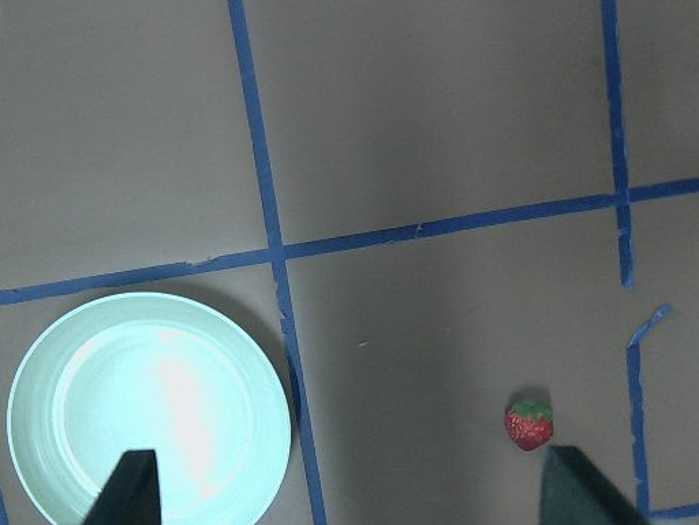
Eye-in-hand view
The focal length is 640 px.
Relative to the strawberry located at 527,419, which way is the plate located at 135,371 in the photo: right or left? Left
Estimate the width of the strawberry located at 527,419: is it above 6 cm? No
